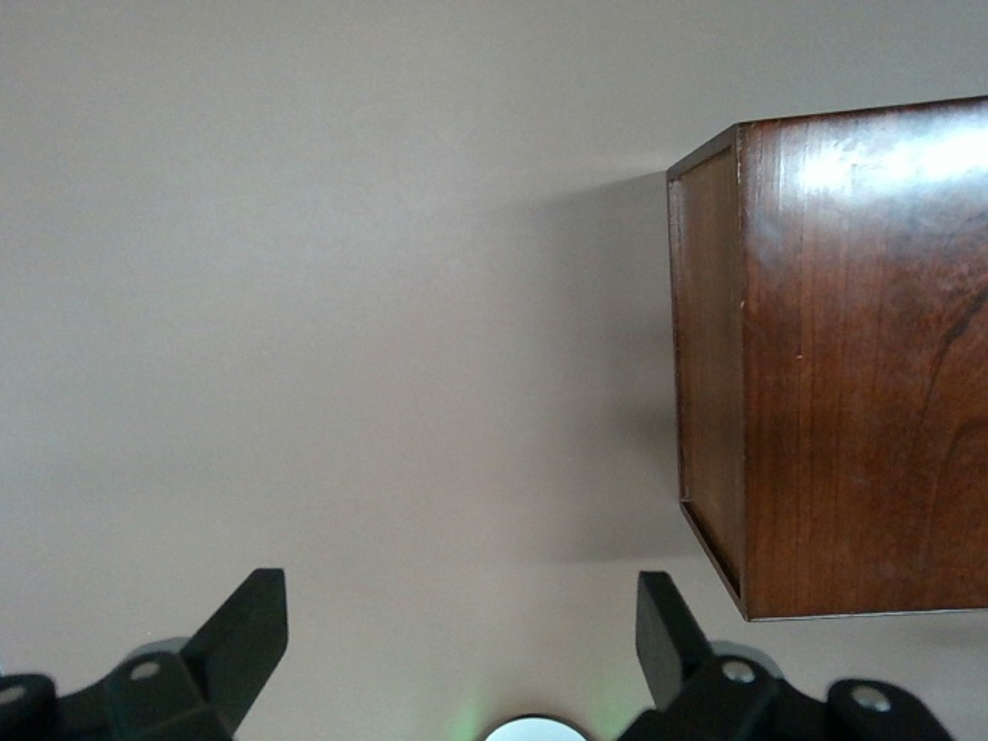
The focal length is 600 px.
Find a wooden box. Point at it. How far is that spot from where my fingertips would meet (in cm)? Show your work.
Where the fingertips would meet: pixel (461, 603), depth ≈ 16.4 cm
Wooden box: pixel (828, 235), depth ≈ 37.6 cm
Ahead = object depth − fingertip depth = 37.6 − 16.4 = 21.2 cm
Right of the fingertips ≈ 21.9 cm
Down from the fingertips ≈ -15.2 cm
Straight-line distance = √(ahead² + right² + down²) = √(21.2² + 21.9² + (-15.2)²) = 34.1 cm
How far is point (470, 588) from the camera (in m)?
0.670
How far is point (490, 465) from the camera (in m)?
0.641
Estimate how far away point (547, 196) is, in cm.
58.5
